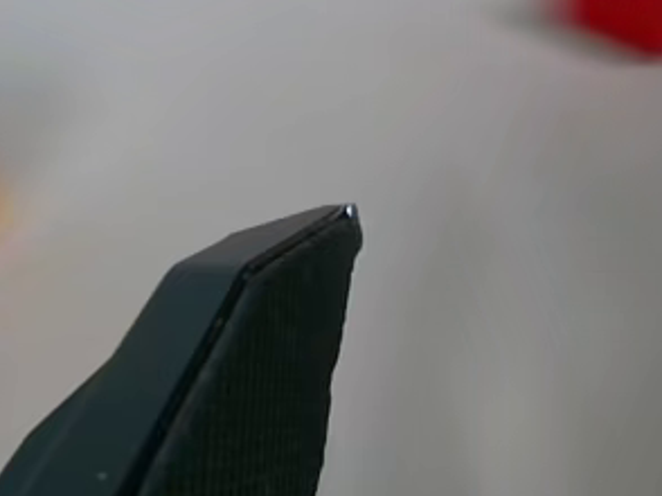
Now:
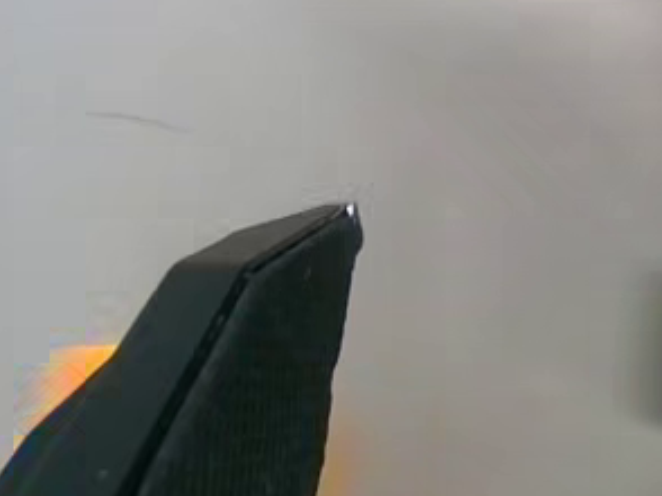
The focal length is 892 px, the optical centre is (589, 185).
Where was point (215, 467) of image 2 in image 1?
on the gripper
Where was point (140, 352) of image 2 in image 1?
on the gripper
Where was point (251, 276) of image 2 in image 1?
on the gripper
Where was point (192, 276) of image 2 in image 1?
on the gripper
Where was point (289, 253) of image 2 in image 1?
on the gripper
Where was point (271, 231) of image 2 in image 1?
on the gripper
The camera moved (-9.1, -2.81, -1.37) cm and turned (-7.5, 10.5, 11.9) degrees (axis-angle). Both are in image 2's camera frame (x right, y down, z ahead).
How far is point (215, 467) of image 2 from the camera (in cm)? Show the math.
Same point in image 1: it moves with the camera, so can't triangulate
Estimated depth: about 6.5 cm
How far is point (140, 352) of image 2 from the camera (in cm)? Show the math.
Same point in image 1: it moves with the camera, so can't triangulate
Estimated depth: about 6.6 cm
